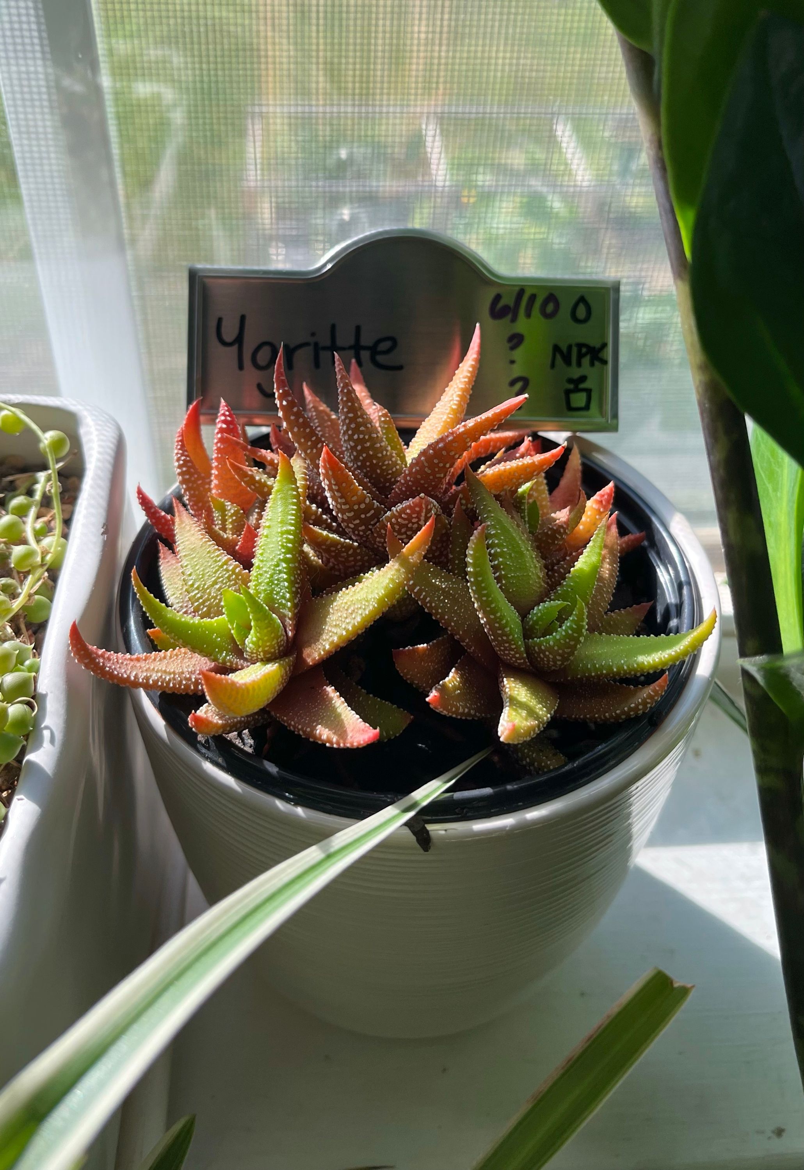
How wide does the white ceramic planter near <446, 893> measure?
11.0 centimeters
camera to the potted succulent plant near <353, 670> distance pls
22.8 centimeters
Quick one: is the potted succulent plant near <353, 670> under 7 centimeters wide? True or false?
False
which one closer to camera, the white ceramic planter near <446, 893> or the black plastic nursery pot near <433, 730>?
The white ceramic planter
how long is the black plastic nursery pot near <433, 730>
10.5 centimeters
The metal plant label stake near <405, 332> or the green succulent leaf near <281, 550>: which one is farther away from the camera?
The metal plant label stake
